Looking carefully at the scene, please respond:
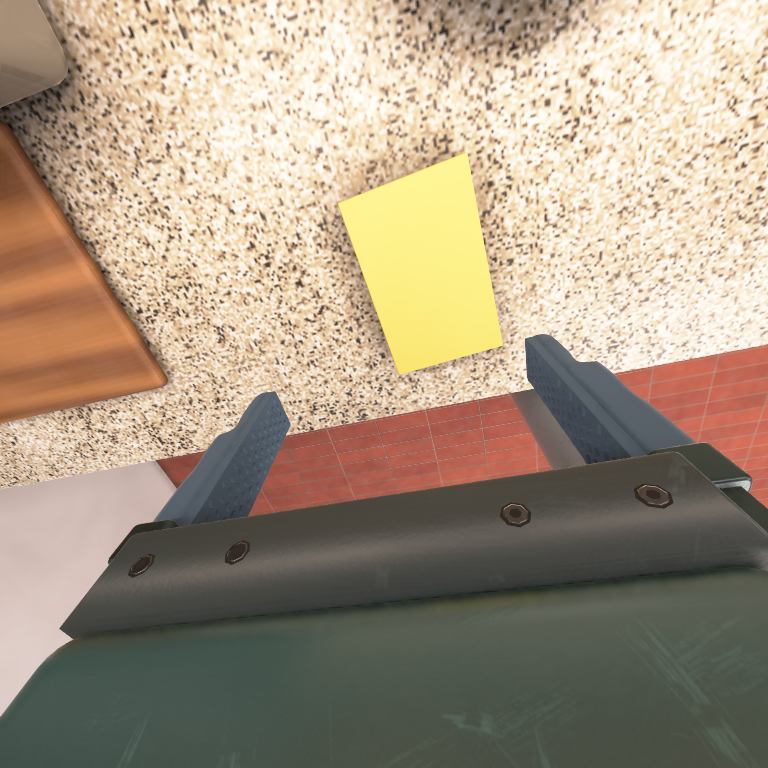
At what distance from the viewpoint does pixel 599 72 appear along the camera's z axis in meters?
0.22

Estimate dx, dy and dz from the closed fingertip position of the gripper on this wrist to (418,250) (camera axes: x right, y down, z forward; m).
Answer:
(0.019, -0.097, 0.093)

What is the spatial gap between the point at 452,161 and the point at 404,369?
6.02 inches

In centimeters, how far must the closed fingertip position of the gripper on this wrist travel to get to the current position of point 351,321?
16.6

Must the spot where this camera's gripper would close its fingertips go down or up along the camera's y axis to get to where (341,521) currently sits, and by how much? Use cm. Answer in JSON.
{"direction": "down", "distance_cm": 2.5}

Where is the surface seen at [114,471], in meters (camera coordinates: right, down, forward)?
(-1.118, 0.363, 1.405)

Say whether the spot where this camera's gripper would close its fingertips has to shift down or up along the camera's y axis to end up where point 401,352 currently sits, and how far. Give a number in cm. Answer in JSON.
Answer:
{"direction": "up", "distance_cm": 2.7}

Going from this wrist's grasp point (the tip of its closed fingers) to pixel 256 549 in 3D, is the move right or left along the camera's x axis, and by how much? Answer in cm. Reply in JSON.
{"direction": "left", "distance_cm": 3.0}

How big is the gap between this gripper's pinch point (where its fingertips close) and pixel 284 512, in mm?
91

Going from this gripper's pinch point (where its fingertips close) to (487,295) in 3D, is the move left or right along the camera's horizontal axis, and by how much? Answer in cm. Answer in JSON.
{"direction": "right", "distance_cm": 7.3}

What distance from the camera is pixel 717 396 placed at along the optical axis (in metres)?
1.34

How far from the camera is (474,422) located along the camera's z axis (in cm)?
144.1

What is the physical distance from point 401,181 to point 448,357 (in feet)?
0.44

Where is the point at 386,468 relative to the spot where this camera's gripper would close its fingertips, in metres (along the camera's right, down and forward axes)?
(0.005, 0.395, 1.433)

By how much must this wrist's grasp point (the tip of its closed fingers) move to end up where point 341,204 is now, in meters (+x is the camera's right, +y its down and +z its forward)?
(-0.036, -0.124, 0.080)

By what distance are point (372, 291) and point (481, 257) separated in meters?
0.08

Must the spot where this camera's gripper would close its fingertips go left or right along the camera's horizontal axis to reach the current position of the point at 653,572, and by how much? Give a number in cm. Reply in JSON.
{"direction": "right", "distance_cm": 2.9}

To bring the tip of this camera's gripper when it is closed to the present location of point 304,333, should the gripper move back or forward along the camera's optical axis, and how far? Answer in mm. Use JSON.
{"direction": "forward", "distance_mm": 159}

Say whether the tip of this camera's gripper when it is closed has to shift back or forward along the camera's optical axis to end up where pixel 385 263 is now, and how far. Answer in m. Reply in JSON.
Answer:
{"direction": "forward", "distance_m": 0.098}

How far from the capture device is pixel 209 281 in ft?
0.96
